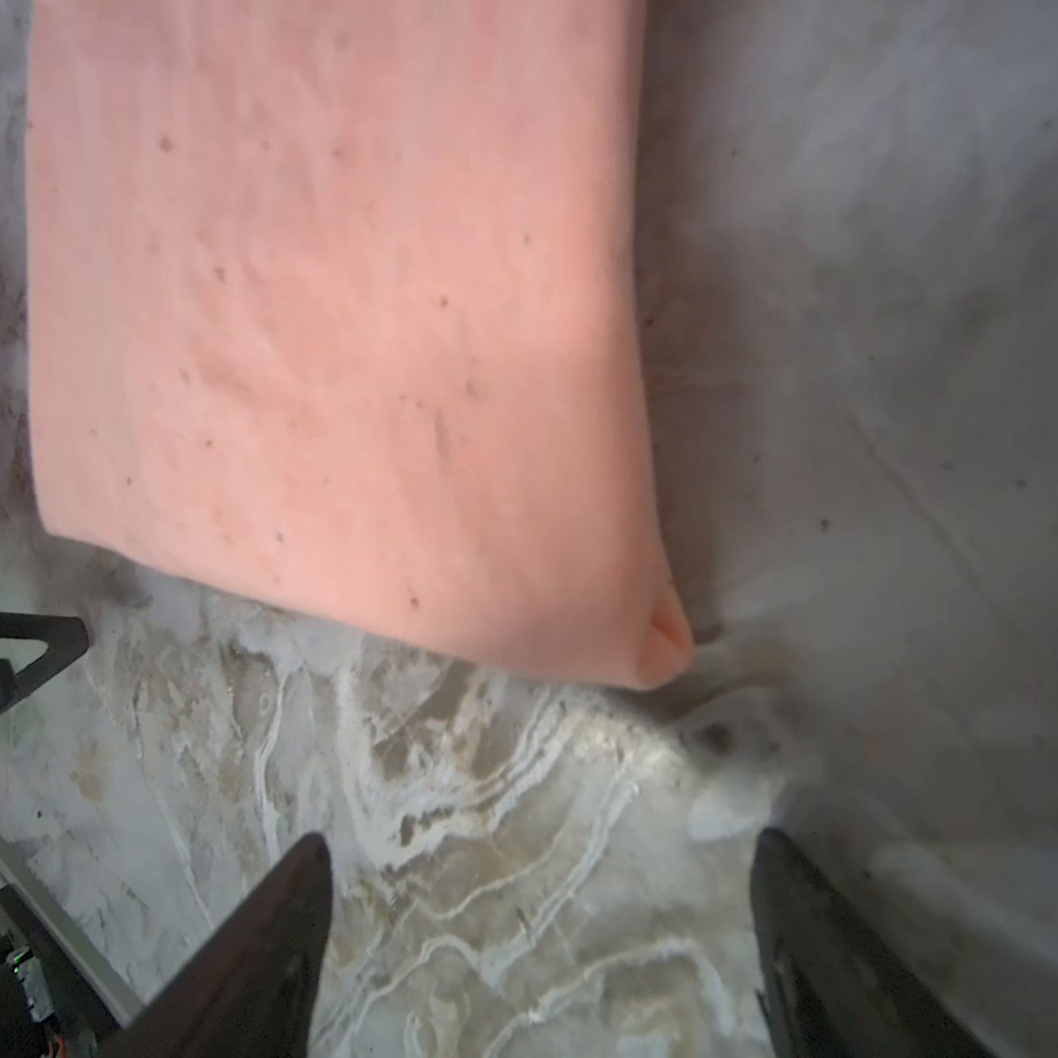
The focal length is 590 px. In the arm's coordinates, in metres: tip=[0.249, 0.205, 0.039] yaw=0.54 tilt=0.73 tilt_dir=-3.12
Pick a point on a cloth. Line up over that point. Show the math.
Cloth: at (339, 416)
Going straight down, the gripper lands at: (609, 793)
Offset right in the picture ~ -0.042 m
Offset up in the picture ~ 0.066 m
Picture right, in the arm's axes = (cos(yaw), sin(yaw)) = (cos(0.54), sin(0.54)) = (0.858, 0.514)
Picture up, in the arm's axes = (-sin(yaw), cos(yaw)) = (-0.514, 0.858)
Move = offset right * picture right + offset up * picture up = -0.042 * (0.858, 0.514) + 0.066 * (-0.514, 0.858) = (-0.070, 0.035) m
Goal = tip + move = (0.249, 0.205) + (-0.070, 0.035) = (0.179, 0.240) m
Length of the move = sqrt((-0.070)**2 + 0.035**2) = 0.078 m
Lined up to begin with (within 0.02 m)? 0.078 >= 0.02, so no
